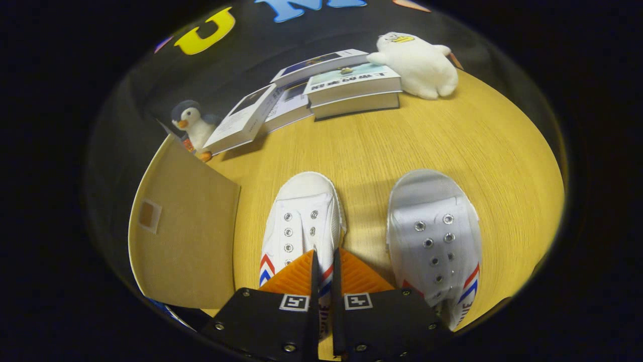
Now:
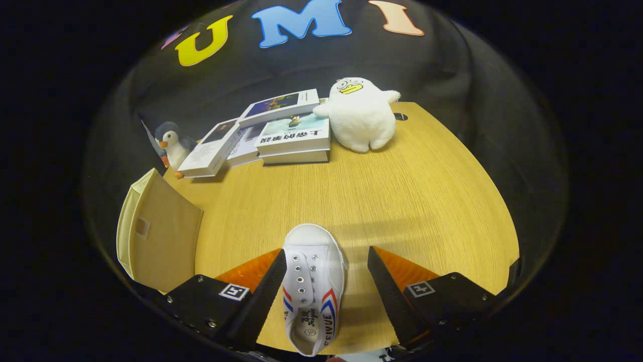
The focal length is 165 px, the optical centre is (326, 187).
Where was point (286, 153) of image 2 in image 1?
[347, 98]
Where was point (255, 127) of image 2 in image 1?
[293, 89]
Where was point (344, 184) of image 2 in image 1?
[430, 128]
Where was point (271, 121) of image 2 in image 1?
[315, 75]
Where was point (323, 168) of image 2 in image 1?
[396, 113]
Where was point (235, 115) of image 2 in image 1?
[263, 86]
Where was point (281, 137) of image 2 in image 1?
[338, 81]
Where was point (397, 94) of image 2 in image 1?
[447, 49]
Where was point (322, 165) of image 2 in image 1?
[393, 111]
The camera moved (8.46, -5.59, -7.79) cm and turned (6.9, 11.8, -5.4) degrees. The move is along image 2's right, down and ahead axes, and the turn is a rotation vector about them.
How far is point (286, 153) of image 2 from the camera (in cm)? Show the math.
Match in image 1: (347, 98)
Lens distortion: too large to triangulate
Depth by eye ≈ 34.4 cm
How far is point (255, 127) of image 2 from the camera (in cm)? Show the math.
Match in image 1: (293, 89)
Lens distortion: too large to triangulate
Depth by eye ≈ 47.6 cm
